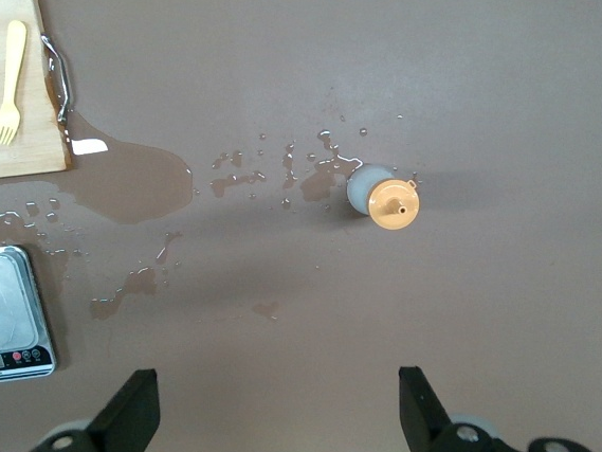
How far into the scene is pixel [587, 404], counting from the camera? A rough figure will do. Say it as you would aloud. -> Sixty-four centimetres.
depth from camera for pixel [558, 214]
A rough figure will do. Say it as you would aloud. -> Fifty-eight centimetres.
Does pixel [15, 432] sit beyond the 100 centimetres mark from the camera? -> No.
